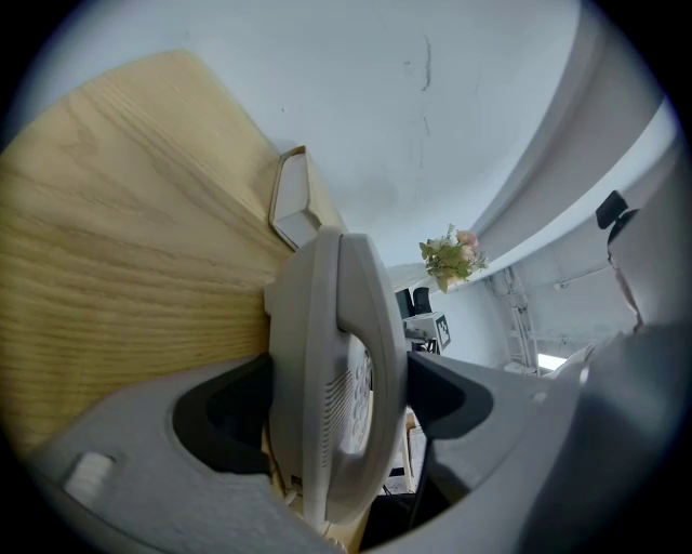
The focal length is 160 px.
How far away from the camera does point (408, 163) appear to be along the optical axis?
11.21 inches

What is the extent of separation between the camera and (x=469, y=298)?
2.827 meters

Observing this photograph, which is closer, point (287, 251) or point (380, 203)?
point (287, 251)

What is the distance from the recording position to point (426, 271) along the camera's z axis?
411 millimetres

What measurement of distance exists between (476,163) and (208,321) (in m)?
0.545

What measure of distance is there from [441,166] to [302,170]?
322mm

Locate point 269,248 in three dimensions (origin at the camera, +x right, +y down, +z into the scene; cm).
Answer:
(-7.0, -2.5, 14.2)

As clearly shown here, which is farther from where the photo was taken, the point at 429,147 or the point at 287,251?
the point at 429,147

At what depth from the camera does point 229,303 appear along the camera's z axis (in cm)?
8.6

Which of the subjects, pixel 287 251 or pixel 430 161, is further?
pixel 430 161

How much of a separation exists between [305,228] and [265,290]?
2.91 inches

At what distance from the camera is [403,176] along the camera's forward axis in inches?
12.46

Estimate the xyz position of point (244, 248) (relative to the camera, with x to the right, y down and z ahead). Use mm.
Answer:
(-75, -20, 110)

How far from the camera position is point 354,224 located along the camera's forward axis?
1.472 ft

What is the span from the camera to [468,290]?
286.8 cm

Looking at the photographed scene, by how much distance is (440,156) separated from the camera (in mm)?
271

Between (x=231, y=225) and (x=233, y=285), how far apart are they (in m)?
0.044

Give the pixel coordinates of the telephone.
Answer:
(337, 368)
